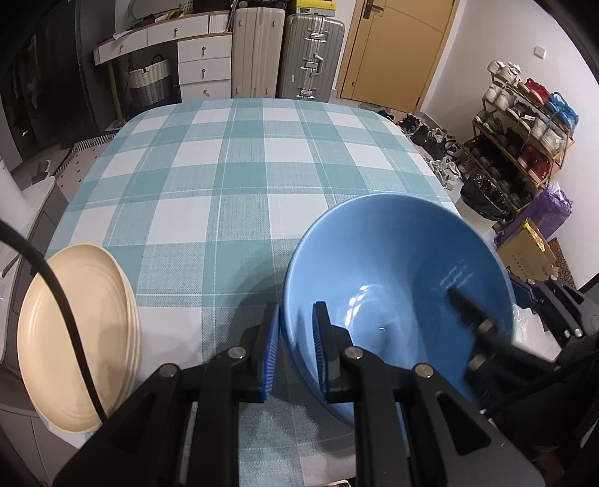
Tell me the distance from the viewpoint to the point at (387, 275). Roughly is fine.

roughly 20 cm

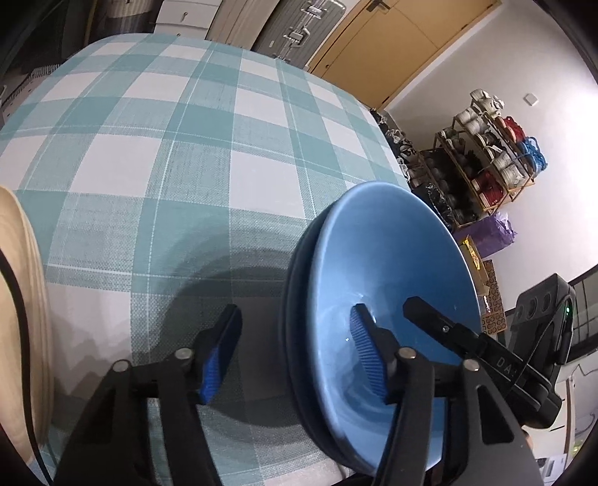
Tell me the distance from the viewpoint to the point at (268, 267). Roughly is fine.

roughly 18 cm

